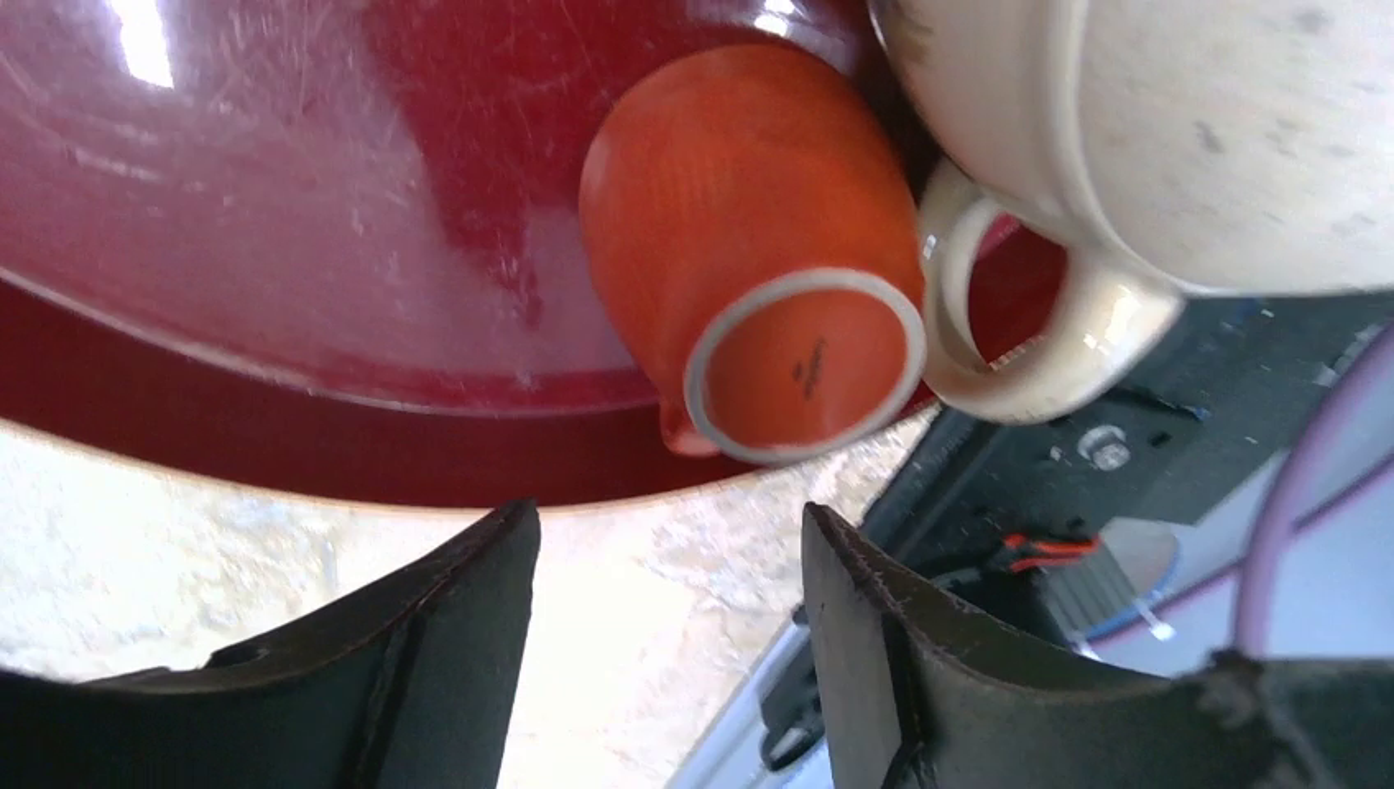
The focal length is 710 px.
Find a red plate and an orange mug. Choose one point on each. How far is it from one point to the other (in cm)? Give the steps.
Red plate: at (293, 165), depth ≈ 12.8 cm
Orange mug: at (752, 247), depth ≈ 10.4 cm
Gap in the image plane ≈ 8.5 cm
Depth gap = 12.8 - 10.4 = 2.4 cm
Total distance = sqrt(gap in the image plane^2 + depth gap^2) = sqrt(8.5^2 + 2.4^2) = 8.8 cm
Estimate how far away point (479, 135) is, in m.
0.130
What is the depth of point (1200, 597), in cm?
28.9
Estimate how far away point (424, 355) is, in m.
0.160
